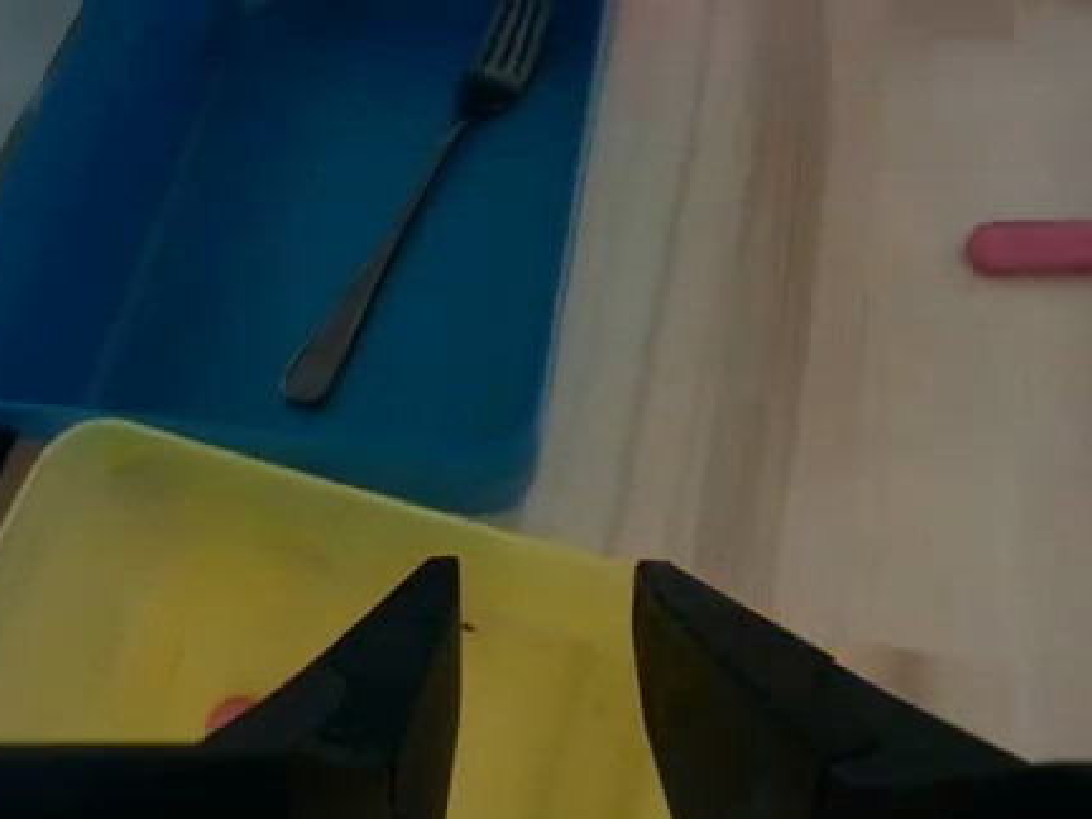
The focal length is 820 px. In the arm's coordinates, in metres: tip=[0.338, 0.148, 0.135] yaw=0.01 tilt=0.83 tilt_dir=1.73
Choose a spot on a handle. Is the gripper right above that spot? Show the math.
Handle: at (312, 377)
Where the gripper would land: (613, 751)
Error right in the picture ≈ -0.097 m
Error up in the picture ≈ 0.125 m
Picture right, in the arm's axes = (cos(yaw), sin(yaw)) = (cos(0.01), sin(0.01)) = (1.000, 0.010)
Picture up, in the arm's axes = (-sin(yaw), cos(yaw)) = (-0.010, 1.000)
Move = error right × picture right + error up × picture up = -0.097 × (1.000, 0.010) + 0.125 × (-0.010, 1.000) = (-0.098, 0.124) m
Goal = tip + move = (0.338, 0.148) + (-0.098, 0.124) = (0.240, 0.272) m
Distance to move = √((-0.098)² + 0.124²) = 0.158 m
Lined up (within 0.02 m)? 0.158 ≥ 0.02, so no
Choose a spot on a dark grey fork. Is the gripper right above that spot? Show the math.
Dark grey fork: at (496, 77)
Where the gripper would land: (613, 751)
Error right in the picture ≈ -0.028 m
Error up in the picture ≈ 0.247 m
Picture right, in the arm's axes = (cos(yaw), sin(yaw)) = (cos(0.01), sin(0.01)) = (1.000, 0.010)
Picture up, in the arm's axes = (-sin(yaw), cos(yaw)) = (-0.010, 1.000)
Move = error right × picture right + error up × picture up = -0.028 × (1.000, 0.010) + 0.247 × (-0.010, 1.000) = (-0.030, 0.247) m
Goal = tip + move = (0.338, 0.148) + (-0.030, 0.247) = (0.308, 0.395) m
Distance to move = √((-0.030)² + 0.247²) = 0.249 m
Lined up (within 0.02 m)? 0.249 ≥ 0.02, so no
